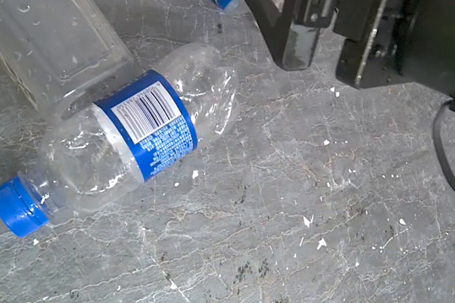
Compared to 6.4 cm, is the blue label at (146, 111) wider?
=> no
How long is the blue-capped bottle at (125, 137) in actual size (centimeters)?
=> 15.4 cm
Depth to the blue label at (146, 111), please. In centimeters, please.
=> 20.8 cm
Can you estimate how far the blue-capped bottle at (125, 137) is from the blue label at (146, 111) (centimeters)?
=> 1.9 cm
